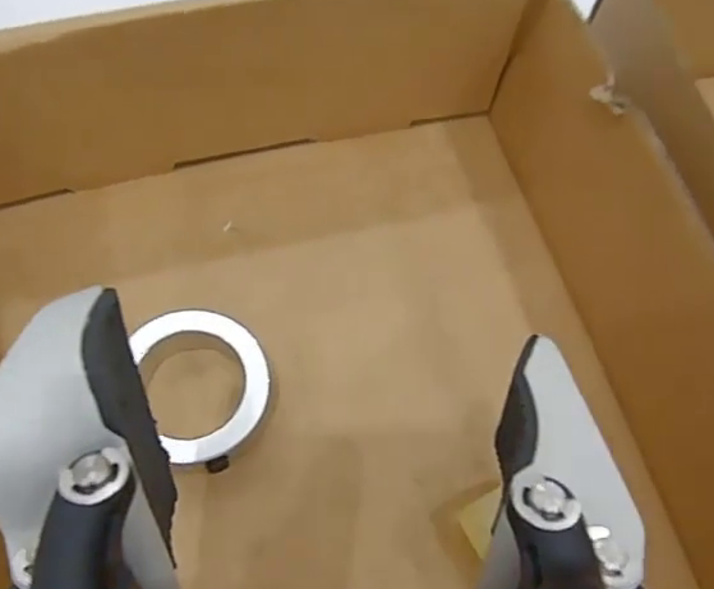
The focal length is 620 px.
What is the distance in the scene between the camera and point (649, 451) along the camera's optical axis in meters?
0.199

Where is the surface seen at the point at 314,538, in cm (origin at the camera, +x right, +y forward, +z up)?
(-1.3, 18.2, -7.5)

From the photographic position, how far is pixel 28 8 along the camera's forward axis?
1.083 m

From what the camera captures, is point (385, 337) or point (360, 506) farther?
point (385, 337)

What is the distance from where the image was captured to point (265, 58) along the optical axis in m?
0.204

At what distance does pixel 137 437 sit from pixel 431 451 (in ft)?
0.385

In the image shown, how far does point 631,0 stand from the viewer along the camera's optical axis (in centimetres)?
20.5

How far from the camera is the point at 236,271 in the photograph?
0.219 m

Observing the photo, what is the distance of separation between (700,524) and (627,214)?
0.097 meters

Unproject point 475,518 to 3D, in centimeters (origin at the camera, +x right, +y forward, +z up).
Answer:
(3.6, 18.1, -6.7)

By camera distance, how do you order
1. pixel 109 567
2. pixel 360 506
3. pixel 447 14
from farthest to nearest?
pixel 447 14 → pixel 360 506 → pixel 109 567

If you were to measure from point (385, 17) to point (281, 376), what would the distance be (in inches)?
4.80

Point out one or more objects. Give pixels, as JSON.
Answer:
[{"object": "metal ring", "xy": [252, 401]}]

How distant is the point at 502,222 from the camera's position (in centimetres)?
23.7

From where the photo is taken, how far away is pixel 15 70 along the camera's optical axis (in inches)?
6.98

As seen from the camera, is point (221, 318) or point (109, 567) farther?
point (221, 318)

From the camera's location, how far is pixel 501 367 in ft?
0.696

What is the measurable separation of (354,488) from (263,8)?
150 mm
